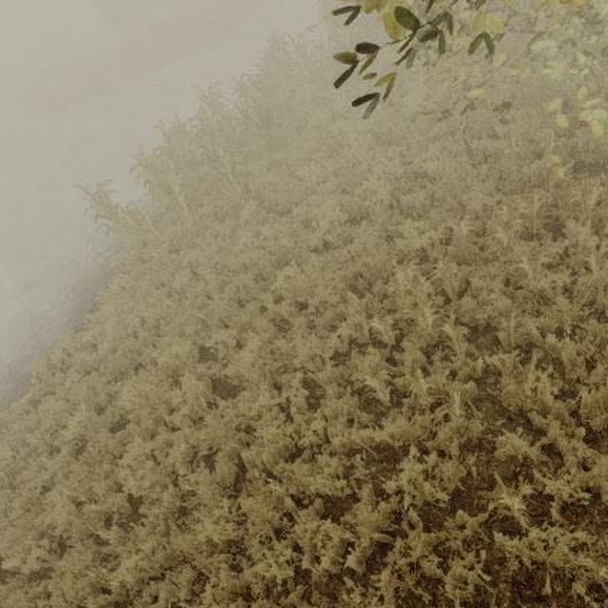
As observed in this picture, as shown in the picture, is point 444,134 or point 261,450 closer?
point 261,450

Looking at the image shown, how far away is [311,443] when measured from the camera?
6.23 metres

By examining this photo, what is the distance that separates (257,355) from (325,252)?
100 inches

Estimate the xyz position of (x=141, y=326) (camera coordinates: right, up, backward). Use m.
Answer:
(-3.55, -0.49, -9.61)

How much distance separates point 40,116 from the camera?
3300 cm

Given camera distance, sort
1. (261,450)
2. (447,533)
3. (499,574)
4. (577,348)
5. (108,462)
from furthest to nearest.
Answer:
(108,462) > (261,450) > (577,348) > (447,533) > (499,574)

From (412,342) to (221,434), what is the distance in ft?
9.77

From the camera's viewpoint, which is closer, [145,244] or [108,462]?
[108,462]

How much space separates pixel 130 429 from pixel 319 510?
3.37 m

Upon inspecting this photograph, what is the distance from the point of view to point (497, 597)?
447cm

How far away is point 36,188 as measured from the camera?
21.3 m

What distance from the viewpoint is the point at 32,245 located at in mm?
16189

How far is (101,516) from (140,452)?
1.11 metres

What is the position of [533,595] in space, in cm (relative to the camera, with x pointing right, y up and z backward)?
(204, -263, -438)

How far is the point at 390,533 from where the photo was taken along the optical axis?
515 centimetres

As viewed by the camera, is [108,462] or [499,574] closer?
[499,574]

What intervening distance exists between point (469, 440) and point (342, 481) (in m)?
1.56

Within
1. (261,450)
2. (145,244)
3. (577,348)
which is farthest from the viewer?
(145,244)

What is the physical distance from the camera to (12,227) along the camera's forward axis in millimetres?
18873

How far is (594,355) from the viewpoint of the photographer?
5.61 metres

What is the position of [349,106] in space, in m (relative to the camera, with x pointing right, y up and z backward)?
(1.13, 5.16, -11.88)

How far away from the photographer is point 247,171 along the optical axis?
38.9ft

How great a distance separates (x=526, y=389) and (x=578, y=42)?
8523 mm
